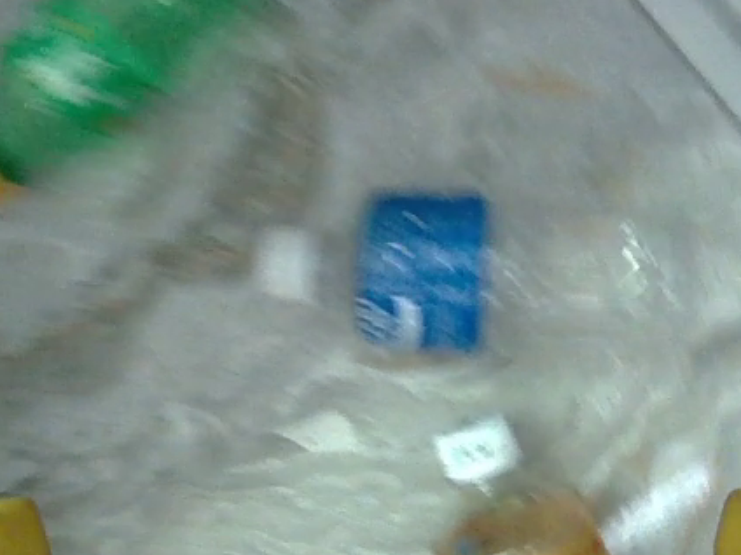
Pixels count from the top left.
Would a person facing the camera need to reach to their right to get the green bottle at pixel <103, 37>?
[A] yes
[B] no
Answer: A
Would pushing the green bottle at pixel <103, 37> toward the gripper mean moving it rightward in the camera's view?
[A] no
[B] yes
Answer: B
